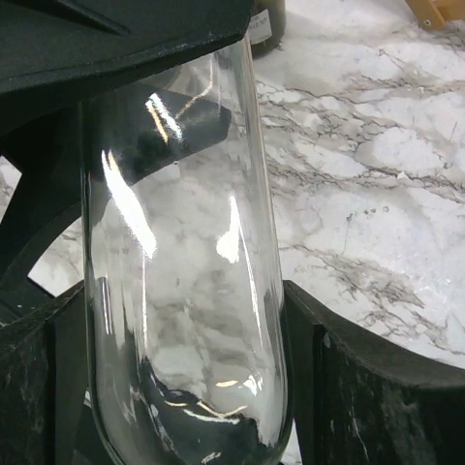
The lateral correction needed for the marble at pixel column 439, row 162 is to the right.
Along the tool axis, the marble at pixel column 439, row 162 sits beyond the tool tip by 24 cm.
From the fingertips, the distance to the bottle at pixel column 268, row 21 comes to 35 cm.
